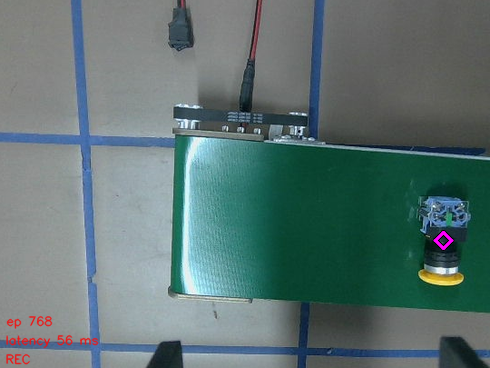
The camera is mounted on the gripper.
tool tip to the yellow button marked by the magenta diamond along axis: 0.219 m.
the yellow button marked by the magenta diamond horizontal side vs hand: Right.
